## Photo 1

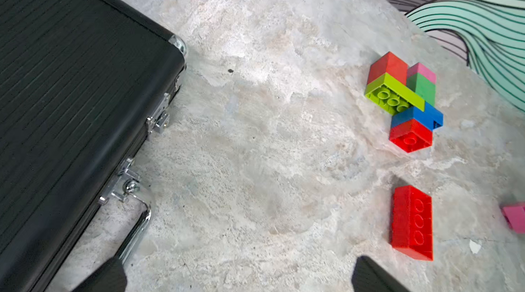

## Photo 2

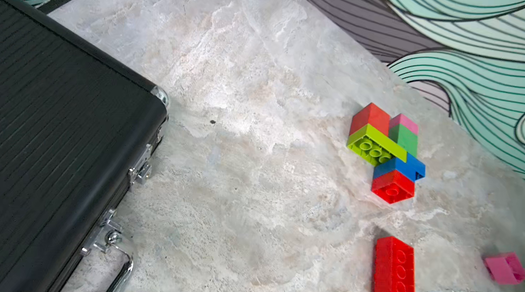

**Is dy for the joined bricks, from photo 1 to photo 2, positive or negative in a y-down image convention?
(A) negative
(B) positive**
B

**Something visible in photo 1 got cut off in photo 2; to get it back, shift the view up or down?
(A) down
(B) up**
A

